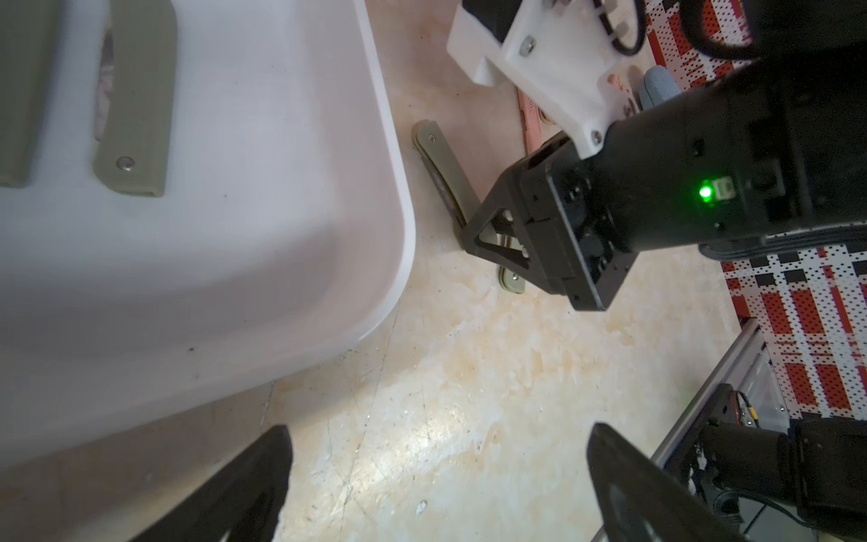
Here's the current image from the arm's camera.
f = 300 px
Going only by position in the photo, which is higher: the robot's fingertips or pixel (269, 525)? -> The robot's fingertips are higher in the photo.
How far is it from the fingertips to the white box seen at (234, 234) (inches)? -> 5.2 inches, roughly.
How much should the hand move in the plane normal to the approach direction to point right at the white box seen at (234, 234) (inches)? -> Move 4.0 inches to the left and 1.3 inches up.
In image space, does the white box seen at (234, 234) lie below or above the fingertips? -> The white box seen at (234, 234) appears above the fingertips in the shot.
